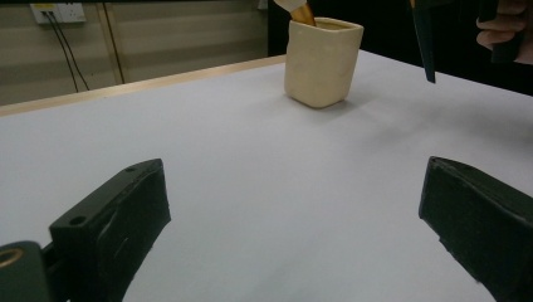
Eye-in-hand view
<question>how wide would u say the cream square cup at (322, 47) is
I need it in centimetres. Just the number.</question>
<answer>9.5</answer>
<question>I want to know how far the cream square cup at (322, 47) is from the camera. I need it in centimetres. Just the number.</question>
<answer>34.2</answer>
